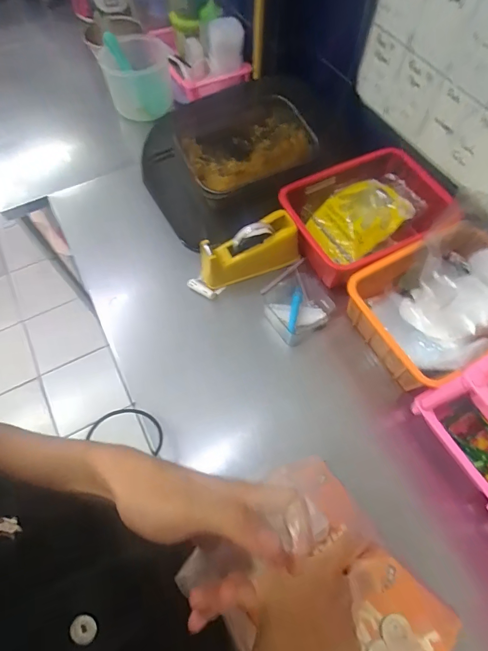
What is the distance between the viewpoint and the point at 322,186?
0.763 m

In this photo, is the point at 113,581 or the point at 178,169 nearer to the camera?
the point at 113,581

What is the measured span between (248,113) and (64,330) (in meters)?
1.411

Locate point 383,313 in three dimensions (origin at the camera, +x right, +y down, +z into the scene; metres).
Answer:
(0.265, -0.023, 0.683)

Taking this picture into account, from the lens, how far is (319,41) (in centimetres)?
103.5

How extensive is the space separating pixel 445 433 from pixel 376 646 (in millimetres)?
297

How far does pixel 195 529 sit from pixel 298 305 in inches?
20.46

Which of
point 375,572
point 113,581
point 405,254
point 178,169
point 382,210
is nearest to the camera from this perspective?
point 113,581

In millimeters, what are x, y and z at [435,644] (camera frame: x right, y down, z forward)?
(207, 346, 388)

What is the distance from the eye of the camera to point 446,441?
0.552 meters

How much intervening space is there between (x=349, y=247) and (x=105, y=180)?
2.052 feet

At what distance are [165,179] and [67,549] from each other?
0.896 meters

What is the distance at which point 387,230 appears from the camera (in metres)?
0.722

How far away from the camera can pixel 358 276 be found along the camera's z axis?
2.034 feet

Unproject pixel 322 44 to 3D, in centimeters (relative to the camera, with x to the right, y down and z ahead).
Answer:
(23.0, -82.0, 104.6)

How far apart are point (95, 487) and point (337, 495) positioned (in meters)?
0.302

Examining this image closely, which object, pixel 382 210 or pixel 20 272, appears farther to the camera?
pixel 20 272

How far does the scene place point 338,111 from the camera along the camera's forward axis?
88.5 centimetres

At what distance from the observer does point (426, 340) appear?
2.093 ft

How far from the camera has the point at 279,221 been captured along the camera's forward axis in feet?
2.304

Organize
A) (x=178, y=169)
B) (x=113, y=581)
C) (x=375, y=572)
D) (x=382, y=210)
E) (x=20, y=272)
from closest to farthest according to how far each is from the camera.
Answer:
(x=113, y=581)
(x=375, y=572)
(x=382, y=210)
(x=178, y=169)
(x=20, y=272)

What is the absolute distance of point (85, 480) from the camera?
10.92 inches

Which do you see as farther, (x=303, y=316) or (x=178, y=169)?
(x=178, y=169)
